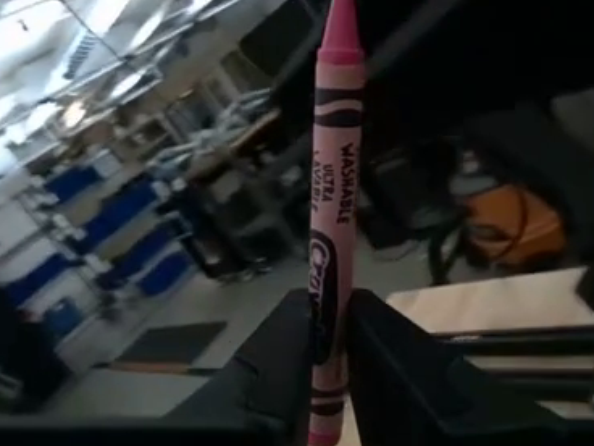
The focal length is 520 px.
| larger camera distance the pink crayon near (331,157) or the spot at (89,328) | the spot at (89,328) |
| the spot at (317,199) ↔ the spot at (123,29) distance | 5.5 m |
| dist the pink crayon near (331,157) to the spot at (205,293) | 4.6 m |
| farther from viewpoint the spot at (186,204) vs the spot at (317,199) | the spot at (186,204) |
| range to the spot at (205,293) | 4.6 m |
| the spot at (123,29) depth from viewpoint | 5.0 m |
